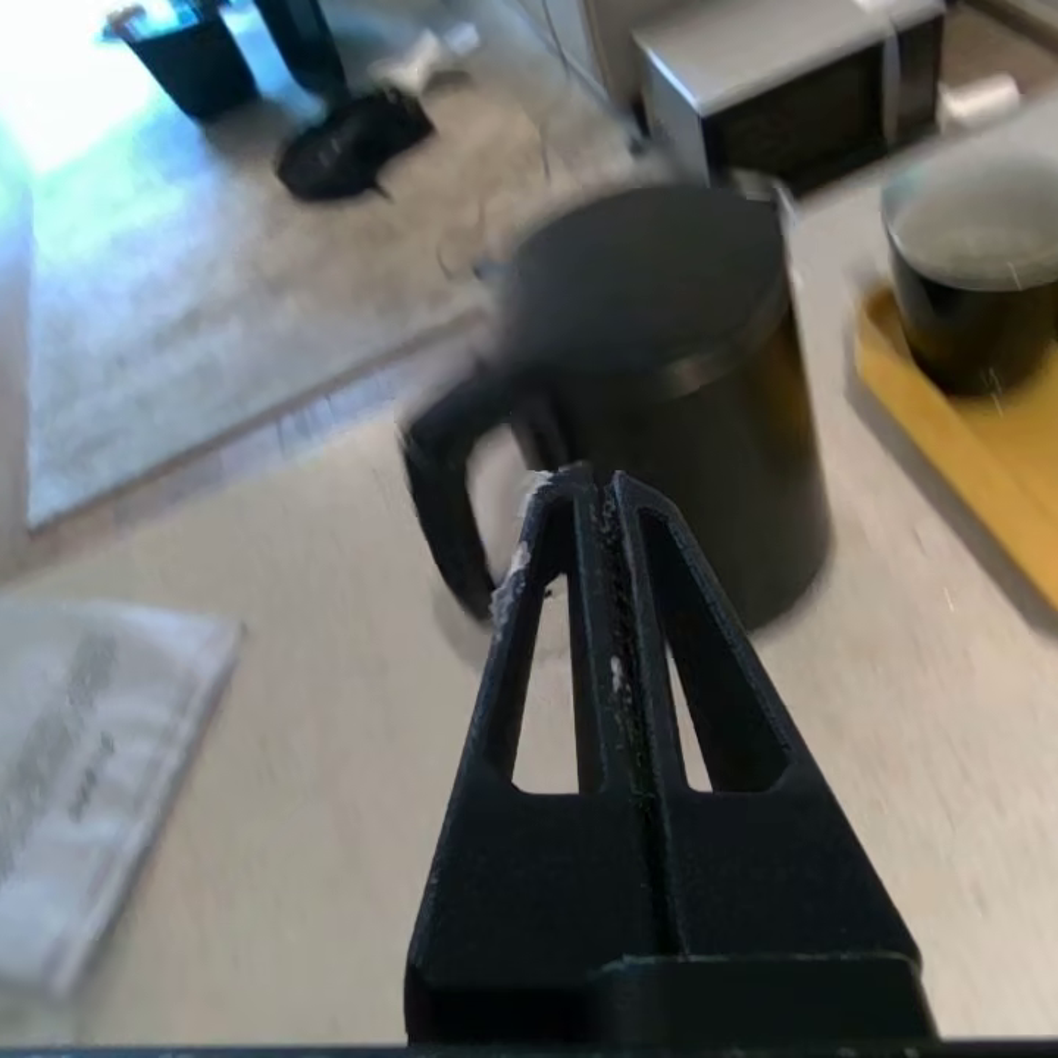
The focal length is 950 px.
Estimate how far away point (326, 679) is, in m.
0.536
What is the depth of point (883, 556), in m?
0.479
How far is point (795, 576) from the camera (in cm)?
45.9
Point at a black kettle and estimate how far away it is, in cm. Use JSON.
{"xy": [638, 379], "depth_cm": 33.9}
